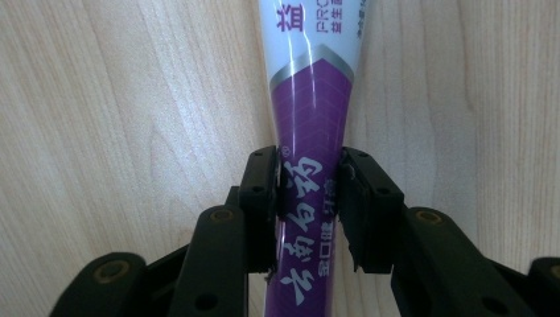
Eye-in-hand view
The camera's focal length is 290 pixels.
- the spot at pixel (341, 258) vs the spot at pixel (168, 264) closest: The spot at pixel (168, 264).
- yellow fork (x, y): Yellow fork not visible.
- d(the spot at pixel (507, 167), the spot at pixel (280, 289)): 11.1 cm.
